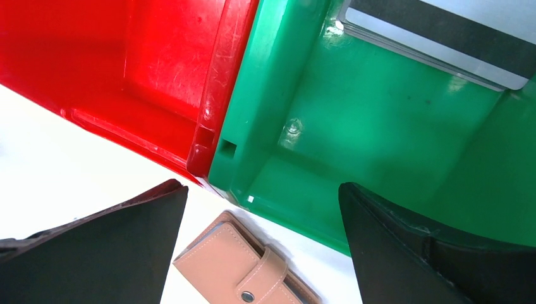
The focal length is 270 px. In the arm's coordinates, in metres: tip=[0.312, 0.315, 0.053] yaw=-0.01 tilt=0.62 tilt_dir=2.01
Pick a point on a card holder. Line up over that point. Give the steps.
Card holder: at (243, 269)
Going straight down, the gripper lands at: (266, 177)
Offset right in the picture ≈ -0.021 m
Offset up in the picture ≈ -0.081 m
Picture right, in the arm's axes = (cos(yaw), sin(yaw)) = (cos(-0.01), sin(-0.01)) = (1.000, -0.010)
Picture up, in the arm's axes = (-sin(yaw), cos(yaw)) = (0.010, 1.000)
Move = offset right × picture right + offset up × picture up = -0.021 × (1.000, -0.010) + (-0.081) × (0.010, 1.000) = (-0.022, -0.081) m
Goal = tip + move = (0.312, 0.315) + (-0.022, -0.081) = (0.290, 0.234) m
Distance to move = √((-0.022)² + (-0.081)²) = 0.084 m
Already lined up (within 0.02 m)? 0.084 ≥ 0.02, so no
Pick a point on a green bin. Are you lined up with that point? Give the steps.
Green bin: at (354, 126)
Going straight down, the gripper lands at: (266, 177)
Offset right in the picture ≈ 0.046 m
Offset up in the picture ≈ 0.027 m
Picture right, in the arm's axes = (cos(yaw), sin(yaw)) = (cos(-0.01), sin(-0.01)) = (1.000, -0.010)
Picture up, in the arm's axes = (-sin(yaw), cos(yaw)) = (0.010, 1.000)
Move = offset right × picture right + offset up × picture up = 0.046 × (1.000, -0.010) + 0.027 × (0.010, 1.000) = (0.046, 0.027) m
Goal = tip + move = (0.312, 0.315) + (0.046, 0.027) = (0.358, 0.342) m
Distance to move = √(0.046² + 0.027²) = 0.053 m
Lined up (within 0.02 m)? 0.053 ≥ 0.02, so no
